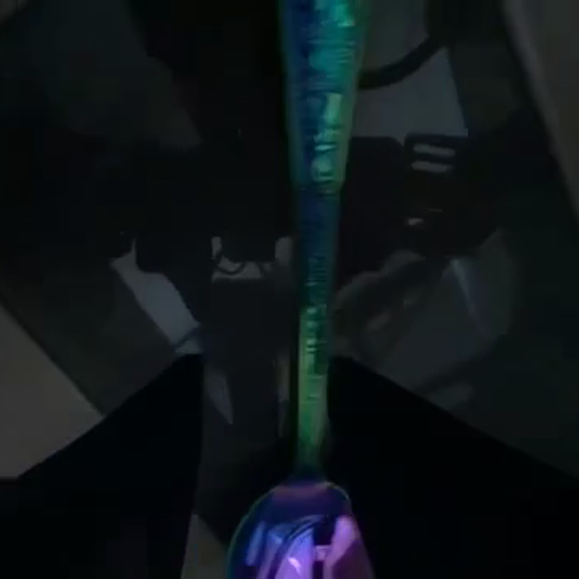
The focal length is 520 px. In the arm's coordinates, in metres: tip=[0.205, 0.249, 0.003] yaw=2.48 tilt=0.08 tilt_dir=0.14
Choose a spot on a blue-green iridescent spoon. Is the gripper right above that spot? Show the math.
Blue-green iridescent spoon: at (319, 242)
Spot straight below the gripper: (273, 342)
Offset right in the picture ~ 0.008 m
Offset up in the picture ~ 0.028 m
Picture right, in the arm's axes = (cos(yaw), sin(yaw)) = (cos(2.48), sin(2.48)) = (-0.789, 0.614)
Picture up, in the arm's axes = (-sin(yaw), cos(yaw)) = (-0.614, -0.789)
Move = offset right * picture right + offset up * picture up = 0.008 * (-0.789, 0.614) + 0.028 * (-0.614, -0.789) = (-0.024, -0.017) m
Goal = tip + move = (0.205, 0.249) + (-0.024, -0.017) = (0.181, 0.232) m
Length of the move = sqrt((-0.024)**2 + (-0.017)**2) = 0.029 m
Lined up (within 0.02 m)? 0.029 >= 0.02, so no
